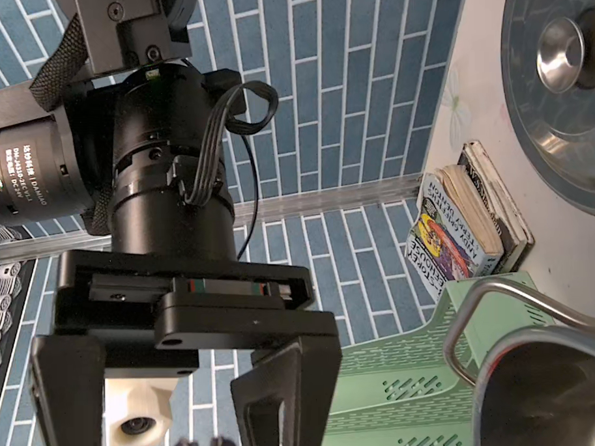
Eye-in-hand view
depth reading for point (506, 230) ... 56.0cm.
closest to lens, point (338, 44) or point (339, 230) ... Point (338, 44).
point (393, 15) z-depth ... 67.0cm.
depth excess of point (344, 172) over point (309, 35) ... 22.7cm.
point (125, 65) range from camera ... 16.3cm.
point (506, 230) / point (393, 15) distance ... 32.5cm.
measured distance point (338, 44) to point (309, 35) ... 4.9cm.
